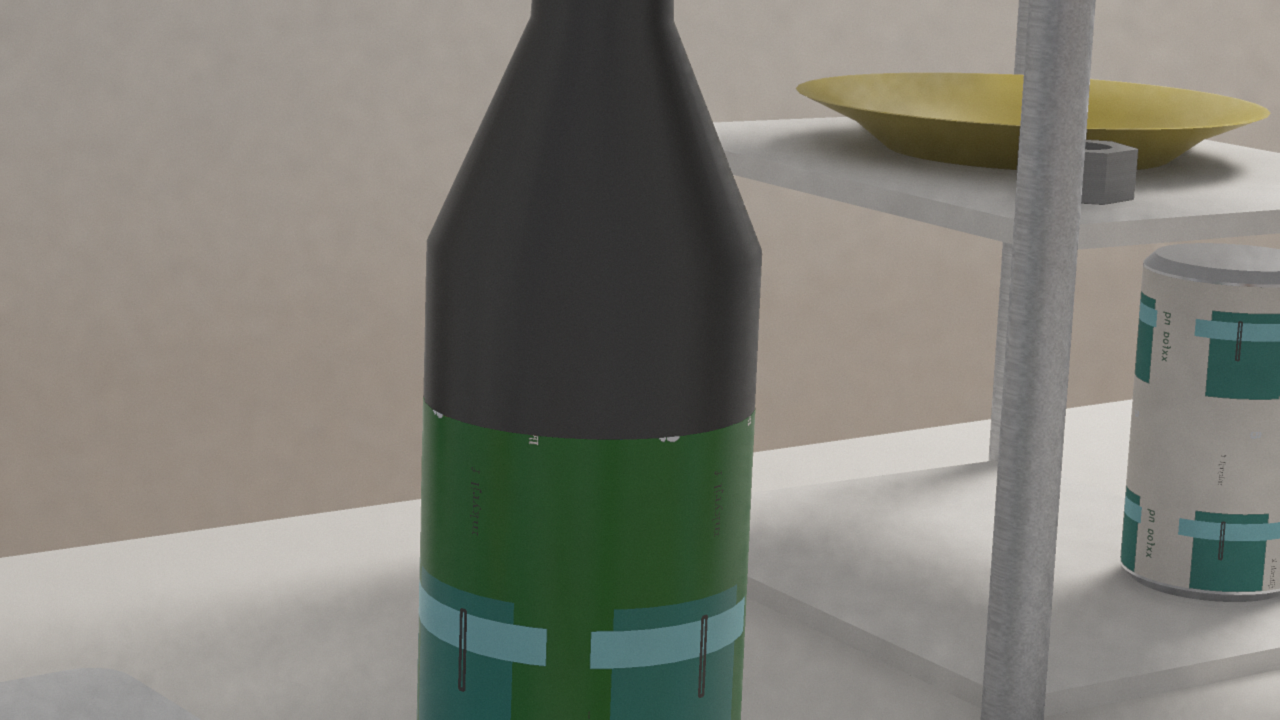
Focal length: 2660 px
the plate at (1006, 108) distance from viewpoint - 104.8 centimeters
the can at (1206, 425) camera range - 94.9 centimeters
estimated depth of pixel (653, 698) - 58.9 centimeters
farther one between pixel (1199, 459) and pixel (879, 490) - pixel (879, 490)
pixel (979, 469) depth from viewpoint - 114.1 centimeters
pixel (750, 554) distance to camera - 100.2 centimeters
est. distance the plate at (1006, 108) to pixel (776, 591) - 22.4 centimeters
